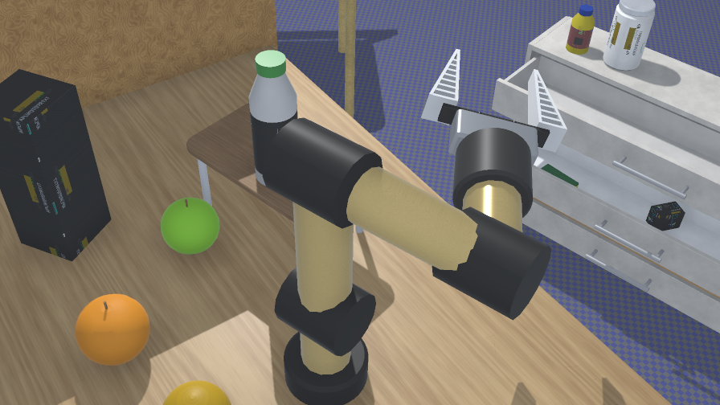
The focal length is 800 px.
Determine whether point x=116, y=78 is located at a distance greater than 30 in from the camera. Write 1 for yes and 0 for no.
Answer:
1
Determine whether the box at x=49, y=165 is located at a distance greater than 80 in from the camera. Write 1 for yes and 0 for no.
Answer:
0
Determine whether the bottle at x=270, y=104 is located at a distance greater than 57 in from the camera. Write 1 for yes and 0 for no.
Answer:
0
